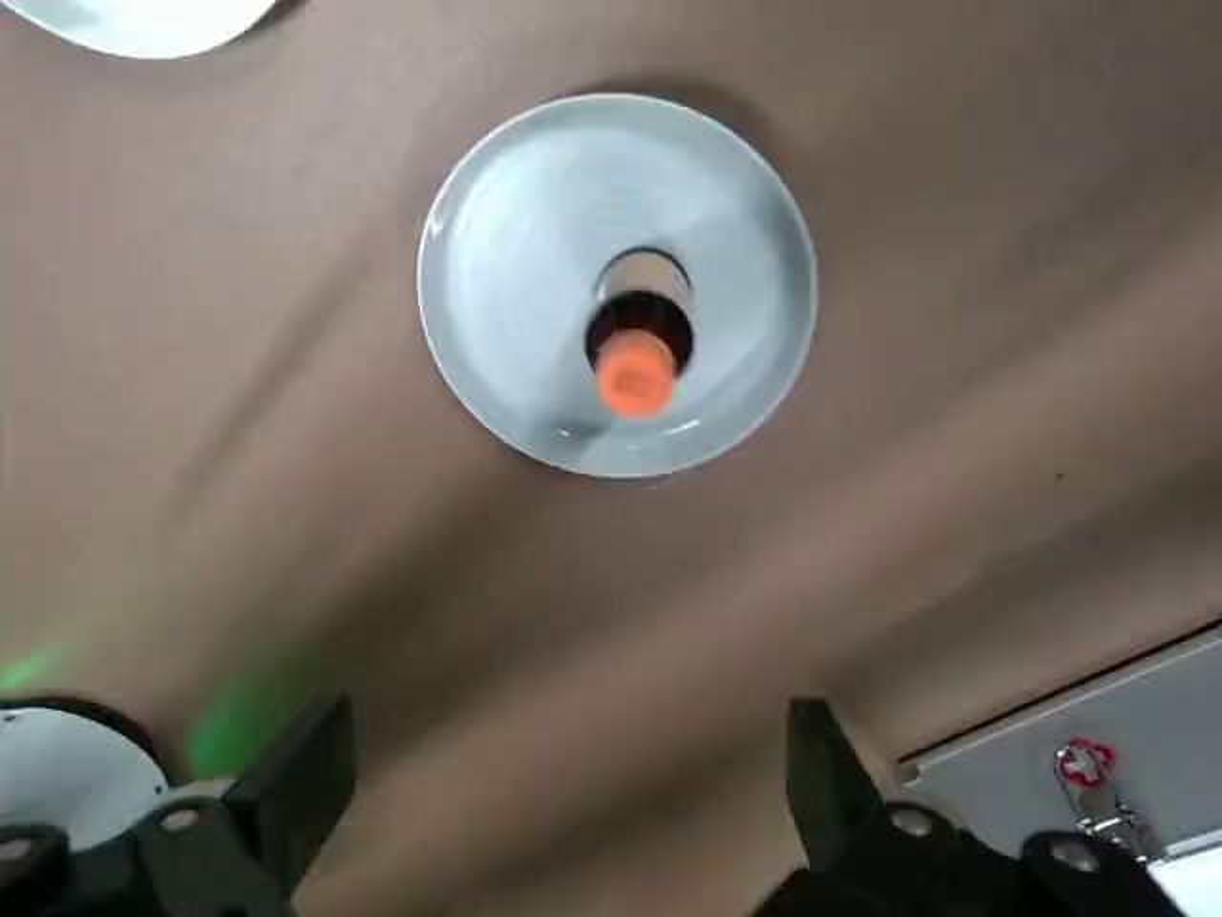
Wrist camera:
The true width of the gray plate at (x=493, y=249) is 0.184 meters.
